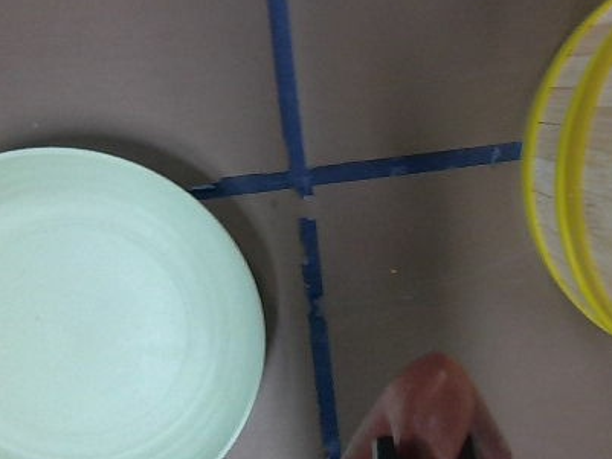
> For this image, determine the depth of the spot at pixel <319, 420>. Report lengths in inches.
16.1 in
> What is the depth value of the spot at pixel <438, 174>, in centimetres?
38.3 cm
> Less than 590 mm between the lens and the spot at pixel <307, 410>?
yep
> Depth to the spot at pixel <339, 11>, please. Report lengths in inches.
14.4 in
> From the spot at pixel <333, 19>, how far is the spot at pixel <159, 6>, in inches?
3.5 in
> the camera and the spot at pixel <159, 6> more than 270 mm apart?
yep
